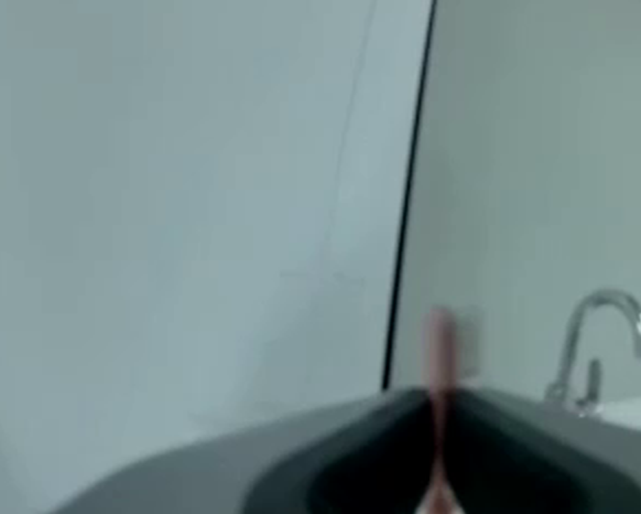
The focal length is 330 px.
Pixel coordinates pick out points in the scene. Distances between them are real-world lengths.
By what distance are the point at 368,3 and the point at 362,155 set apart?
0.271 meters

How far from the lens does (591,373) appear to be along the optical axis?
0.388m

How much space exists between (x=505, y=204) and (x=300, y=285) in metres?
0.415

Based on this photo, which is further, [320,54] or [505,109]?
[505,109]

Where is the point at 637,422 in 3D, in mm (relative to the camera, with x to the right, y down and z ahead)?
(542, 331, 394)

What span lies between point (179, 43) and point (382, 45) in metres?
0.327

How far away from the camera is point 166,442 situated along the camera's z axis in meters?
0.475

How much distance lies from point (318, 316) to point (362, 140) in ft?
0.825

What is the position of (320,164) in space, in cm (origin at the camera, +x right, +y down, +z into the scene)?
(-0.3, -12.7, 45.8)

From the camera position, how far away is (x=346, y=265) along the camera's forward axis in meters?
0.452

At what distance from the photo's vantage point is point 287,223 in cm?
46.2

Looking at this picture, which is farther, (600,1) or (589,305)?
(600,1)

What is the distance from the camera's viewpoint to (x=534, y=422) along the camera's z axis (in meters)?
0.072

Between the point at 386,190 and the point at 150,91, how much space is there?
15.68 inches

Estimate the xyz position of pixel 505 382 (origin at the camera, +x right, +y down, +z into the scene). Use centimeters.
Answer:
(33.8, 25.3, 55.2)

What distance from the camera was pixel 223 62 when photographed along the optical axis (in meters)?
0.478

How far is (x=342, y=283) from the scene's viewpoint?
0.453 metres

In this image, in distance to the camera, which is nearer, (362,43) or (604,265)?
(362,43)

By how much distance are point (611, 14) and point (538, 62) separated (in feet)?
1.262

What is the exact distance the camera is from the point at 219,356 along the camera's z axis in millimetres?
471

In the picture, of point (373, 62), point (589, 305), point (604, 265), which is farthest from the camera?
point (604, 265)

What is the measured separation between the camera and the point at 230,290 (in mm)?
470

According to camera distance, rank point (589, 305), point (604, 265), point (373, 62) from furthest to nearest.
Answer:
1. point (604, 265)
2. point (373, 62)
3. point (589, 305)
